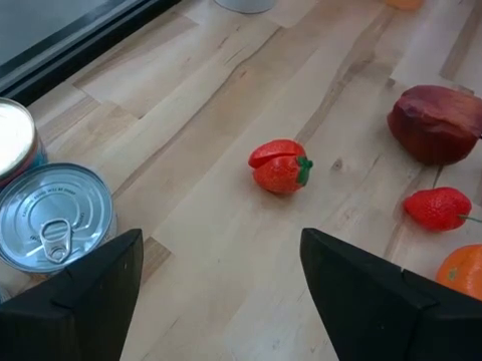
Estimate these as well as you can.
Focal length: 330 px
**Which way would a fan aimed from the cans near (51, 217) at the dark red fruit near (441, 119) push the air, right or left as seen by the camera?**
right

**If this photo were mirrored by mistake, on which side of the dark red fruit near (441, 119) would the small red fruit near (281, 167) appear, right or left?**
right

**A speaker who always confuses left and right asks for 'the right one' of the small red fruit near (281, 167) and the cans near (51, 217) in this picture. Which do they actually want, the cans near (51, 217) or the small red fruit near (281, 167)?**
the cans

